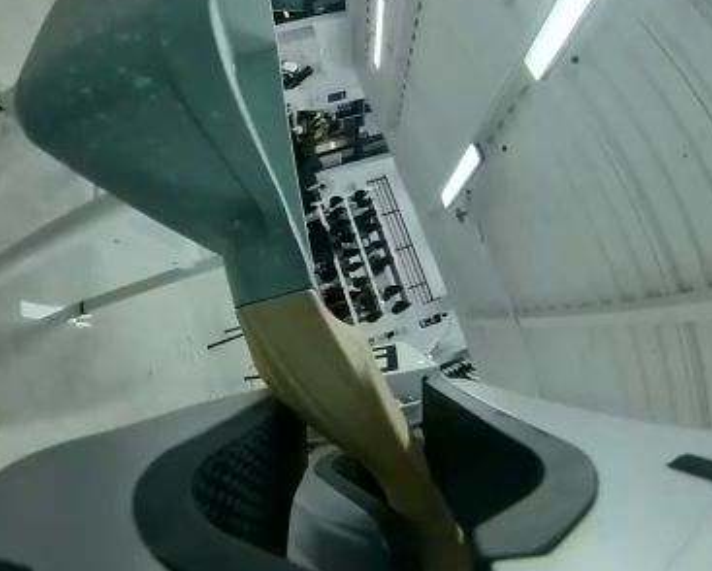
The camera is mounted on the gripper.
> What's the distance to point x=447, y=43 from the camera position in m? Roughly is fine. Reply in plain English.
The depth of point x=447, y=43 is 2.6 m.
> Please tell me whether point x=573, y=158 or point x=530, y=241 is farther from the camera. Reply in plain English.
Of point x=573, y=158 and point x=530, y=241, the more distant from the viewpoint is point x=530, y=241.
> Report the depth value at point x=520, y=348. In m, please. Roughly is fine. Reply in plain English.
The camera sees point x=520, y=348 at a depth of 3.6 m.
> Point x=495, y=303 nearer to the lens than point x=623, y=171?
no
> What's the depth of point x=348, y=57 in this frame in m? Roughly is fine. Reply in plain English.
The camera is separated from point x=348, y=57 by 4.3 m.
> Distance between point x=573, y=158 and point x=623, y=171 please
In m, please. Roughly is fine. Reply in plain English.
Going straight from point x=573, y=158 to point x=623, y=171 covers 0.5 m.
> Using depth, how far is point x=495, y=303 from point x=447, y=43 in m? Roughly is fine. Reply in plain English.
The segment joining point x=495, y=303 and point x=447, y=43 has a length of 3.4 m.
